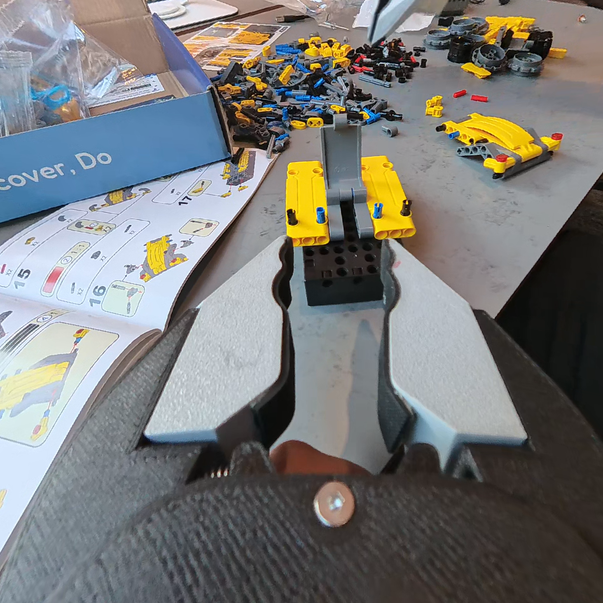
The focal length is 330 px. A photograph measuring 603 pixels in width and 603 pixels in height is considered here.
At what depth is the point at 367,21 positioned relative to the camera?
17.76 inches

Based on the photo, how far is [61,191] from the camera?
253 millimetres

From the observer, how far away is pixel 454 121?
0.269m

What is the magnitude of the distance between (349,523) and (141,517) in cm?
3.0

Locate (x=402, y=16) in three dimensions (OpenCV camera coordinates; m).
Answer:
(0.093, -0.262, 0.269)

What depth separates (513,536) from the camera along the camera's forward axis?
47mm

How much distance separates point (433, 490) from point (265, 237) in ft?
0.642

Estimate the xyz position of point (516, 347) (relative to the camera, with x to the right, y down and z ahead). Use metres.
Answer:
(0.053, 0.011, 0.077)

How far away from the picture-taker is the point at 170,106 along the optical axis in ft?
0.765

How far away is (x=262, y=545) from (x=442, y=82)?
0.440 metres

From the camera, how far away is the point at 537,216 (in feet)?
0.694

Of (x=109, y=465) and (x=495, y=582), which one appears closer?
(x=495, y=582)

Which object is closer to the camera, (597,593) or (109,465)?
(597,593)

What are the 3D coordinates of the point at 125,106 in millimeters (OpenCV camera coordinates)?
(-182, -209, 354)

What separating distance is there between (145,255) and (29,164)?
104mm

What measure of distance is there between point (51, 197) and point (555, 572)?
12.48 inches

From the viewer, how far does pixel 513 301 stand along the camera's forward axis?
29.5 cm

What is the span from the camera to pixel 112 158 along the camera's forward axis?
24.7 cm

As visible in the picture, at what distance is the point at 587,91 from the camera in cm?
30.1

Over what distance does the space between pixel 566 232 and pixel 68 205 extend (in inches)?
18.27
